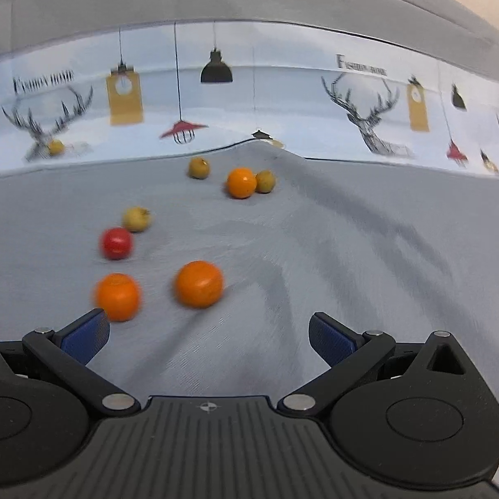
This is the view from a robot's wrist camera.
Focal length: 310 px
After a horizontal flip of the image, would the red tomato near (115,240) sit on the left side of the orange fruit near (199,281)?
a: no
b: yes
a
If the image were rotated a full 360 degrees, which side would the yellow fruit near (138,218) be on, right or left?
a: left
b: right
a
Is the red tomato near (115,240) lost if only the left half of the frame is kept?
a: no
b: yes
a
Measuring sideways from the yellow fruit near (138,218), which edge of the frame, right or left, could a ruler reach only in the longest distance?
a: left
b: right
b
